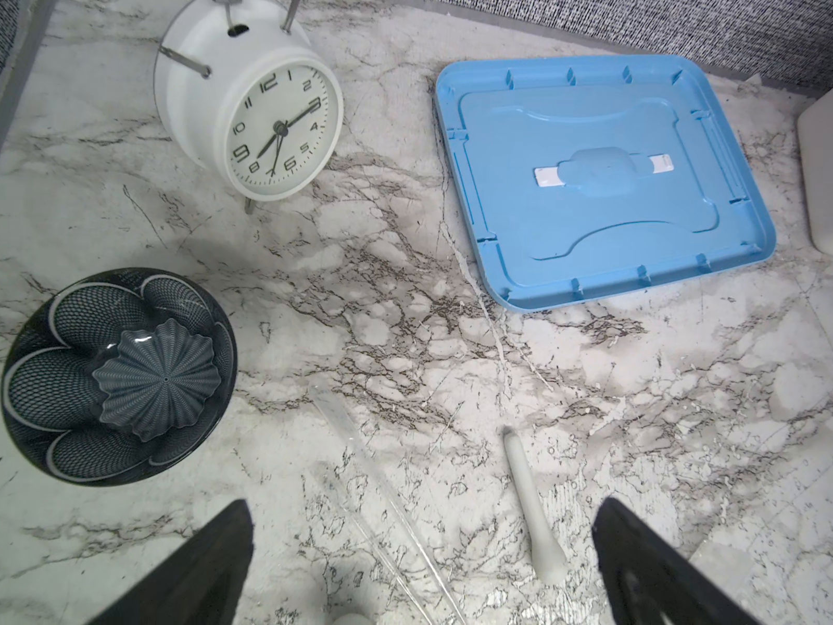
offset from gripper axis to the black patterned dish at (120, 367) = Left by 19.6 centimetres / down by 4.1 centimetres.
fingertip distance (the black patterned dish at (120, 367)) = 24.1 centimetres.
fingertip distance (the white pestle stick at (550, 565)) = 21.1 centimetres.
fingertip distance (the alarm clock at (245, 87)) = 22.2 centimetres.
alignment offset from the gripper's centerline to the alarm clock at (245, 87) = Left by 9.5 centimetres / up by 11.0 centimetres.
